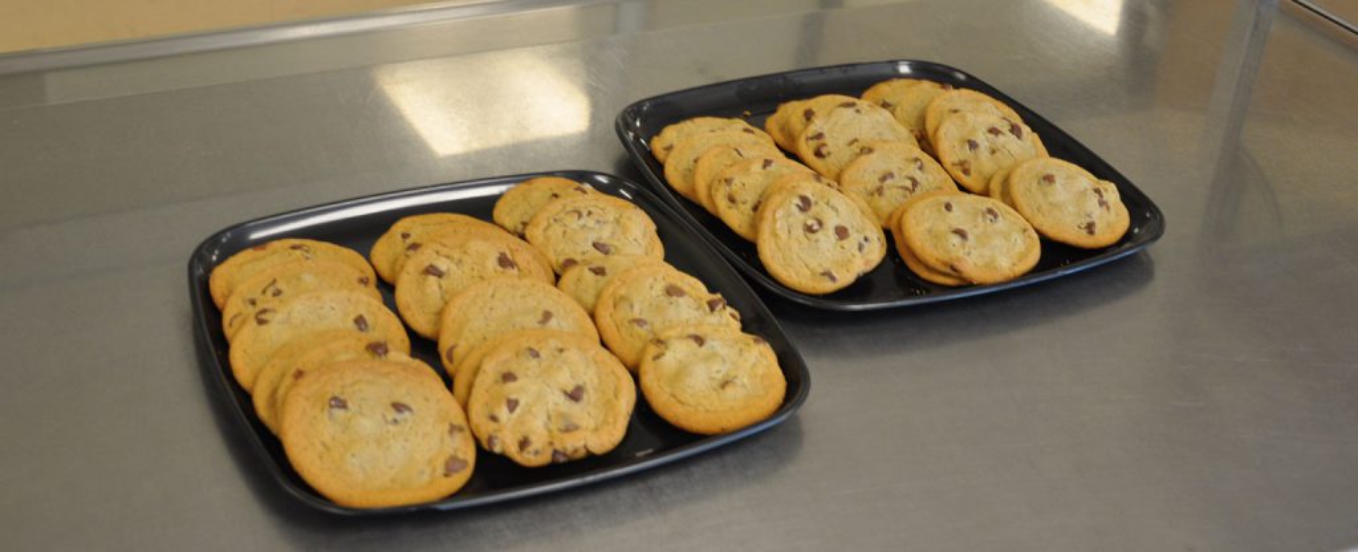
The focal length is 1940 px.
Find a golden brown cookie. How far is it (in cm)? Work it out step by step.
Pixel: (378, 434)
Opposite edges: (283, 417), (475, 453)
Apparent span = √((475 - 283)² + (453 - 417)²) = 195 px
True span ≈ 8.6 cm
Depth = focal length × true span / apparent span = 1940 × 8.6 / 195 = 85.6 cm
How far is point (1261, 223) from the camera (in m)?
1.123
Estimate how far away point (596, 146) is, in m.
1.152
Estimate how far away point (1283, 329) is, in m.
1.027
